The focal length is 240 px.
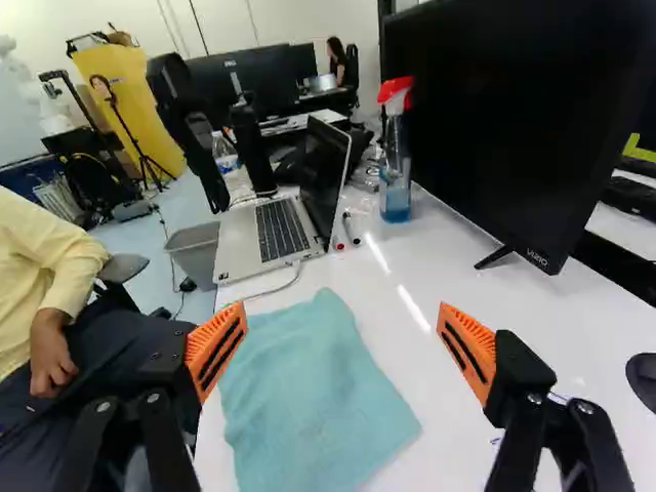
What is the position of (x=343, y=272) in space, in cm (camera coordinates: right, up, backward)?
(1.0, -3.2, -45.5)

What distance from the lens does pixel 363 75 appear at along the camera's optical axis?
478.6cm

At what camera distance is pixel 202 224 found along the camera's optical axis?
5.104 ft

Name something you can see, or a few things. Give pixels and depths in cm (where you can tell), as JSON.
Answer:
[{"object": "white bench", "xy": [533, 343]}, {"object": "open laptop", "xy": [272, 231], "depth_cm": 57.9}, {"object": "green towel", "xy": [309, 401], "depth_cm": 26.3}]

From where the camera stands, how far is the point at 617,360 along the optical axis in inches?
10.76

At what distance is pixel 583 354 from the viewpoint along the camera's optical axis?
0.937 feet

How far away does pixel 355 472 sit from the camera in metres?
0.23

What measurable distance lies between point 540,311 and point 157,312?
1769mm

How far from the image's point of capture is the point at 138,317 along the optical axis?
2.060 feet

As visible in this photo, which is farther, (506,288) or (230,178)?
(230,178)

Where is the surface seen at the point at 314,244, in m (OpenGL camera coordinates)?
(-0.051, 0.022, -0.519)

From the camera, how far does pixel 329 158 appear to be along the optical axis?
47.9 cm

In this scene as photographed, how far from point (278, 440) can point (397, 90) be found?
0.55 meters

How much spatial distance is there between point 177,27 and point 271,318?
5.61 m

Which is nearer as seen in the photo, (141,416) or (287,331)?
(141,416)

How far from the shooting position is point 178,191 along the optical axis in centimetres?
323.0

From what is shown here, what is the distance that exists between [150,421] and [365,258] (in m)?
0.41
